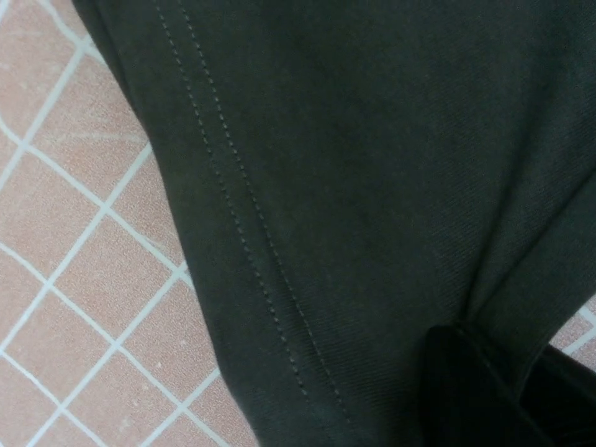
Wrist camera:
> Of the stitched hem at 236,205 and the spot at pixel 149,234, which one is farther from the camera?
the spot at pixel 149,234
